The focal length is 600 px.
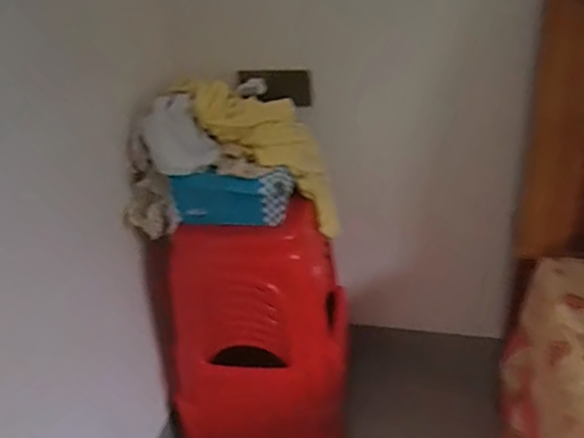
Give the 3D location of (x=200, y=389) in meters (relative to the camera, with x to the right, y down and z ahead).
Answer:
(-0.207, 0.386, 1.367)

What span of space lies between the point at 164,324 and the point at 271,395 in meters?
0.32

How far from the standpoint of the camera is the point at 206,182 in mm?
1158

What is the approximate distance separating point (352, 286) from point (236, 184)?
25.11 inches

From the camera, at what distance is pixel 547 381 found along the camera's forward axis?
1049 mm

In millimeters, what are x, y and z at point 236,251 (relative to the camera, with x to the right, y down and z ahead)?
(-113, 67, 1238)

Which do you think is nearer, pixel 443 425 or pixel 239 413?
pixel 239 413

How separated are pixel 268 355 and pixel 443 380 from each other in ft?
1.90

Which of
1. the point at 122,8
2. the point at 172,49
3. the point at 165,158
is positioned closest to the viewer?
the point at 165,158

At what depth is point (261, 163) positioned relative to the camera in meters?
1.21

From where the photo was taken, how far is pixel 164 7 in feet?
4.84

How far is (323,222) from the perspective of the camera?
1.29 metres

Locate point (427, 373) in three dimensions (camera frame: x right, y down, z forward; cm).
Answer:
(37.8, 43.1, 169.2)

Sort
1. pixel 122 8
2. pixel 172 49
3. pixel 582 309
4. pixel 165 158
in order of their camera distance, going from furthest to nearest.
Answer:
pixel 172 49, pixel 122 8, pixel 165 158, pixel 582 309

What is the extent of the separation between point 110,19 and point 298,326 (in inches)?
31.14

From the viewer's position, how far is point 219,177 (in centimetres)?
115.1

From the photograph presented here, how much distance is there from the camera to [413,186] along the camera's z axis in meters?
1.68

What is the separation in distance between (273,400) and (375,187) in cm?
64.8

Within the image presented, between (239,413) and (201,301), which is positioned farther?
(239,413)

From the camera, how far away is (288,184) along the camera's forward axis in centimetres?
117.6

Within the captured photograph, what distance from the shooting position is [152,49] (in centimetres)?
151.2

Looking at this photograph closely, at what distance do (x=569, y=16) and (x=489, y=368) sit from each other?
938mm

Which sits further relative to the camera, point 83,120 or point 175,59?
point 175,59
